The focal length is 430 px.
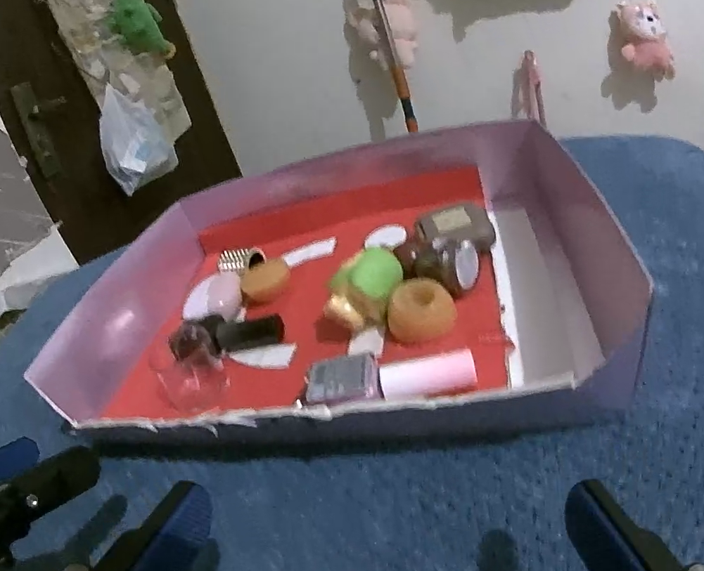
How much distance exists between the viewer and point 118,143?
0.944 m

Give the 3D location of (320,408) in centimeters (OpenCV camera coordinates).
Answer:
(-1.2, 4.4, 15.1)

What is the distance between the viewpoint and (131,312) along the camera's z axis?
11.84 inches

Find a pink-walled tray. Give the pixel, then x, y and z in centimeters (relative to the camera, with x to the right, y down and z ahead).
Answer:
(618, 267), at (10.2, -1.1, 14.4)

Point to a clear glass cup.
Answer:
(193, 383)

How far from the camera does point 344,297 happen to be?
0.754ft

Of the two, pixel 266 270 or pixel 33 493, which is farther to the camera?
pixel 266 270

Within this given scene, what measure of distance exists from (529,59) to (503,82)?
0.121 meters

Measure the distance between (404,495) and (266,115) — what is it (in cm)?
149.2

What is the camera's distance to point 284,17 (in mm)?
1196

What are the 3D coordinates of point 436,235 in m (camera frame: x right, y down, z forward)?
(0.052, -0.032, 0.265)

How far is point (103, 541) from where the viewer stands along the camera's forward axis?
0.171 metres

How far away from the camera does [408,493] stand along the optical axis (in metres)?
0.153

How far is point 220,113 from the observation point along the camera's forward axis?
1.460 m

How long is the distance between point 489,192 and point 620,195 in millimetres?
110

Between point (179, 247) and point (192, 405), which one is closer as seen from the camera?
point (192, 405)

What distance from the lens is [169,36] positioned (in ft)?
3.917

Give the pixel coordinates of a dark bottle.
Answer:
(238,334)

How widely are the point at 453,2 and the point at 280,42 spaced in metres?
0.555

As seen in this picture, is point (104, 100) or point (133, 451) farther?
point (104, 100)

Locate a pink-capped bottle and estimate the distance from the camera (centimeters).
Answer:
[386,376], 18.0 centimeters

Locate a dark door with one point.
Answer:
(55,64)

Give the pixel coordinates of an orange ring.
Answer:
(421, 310)
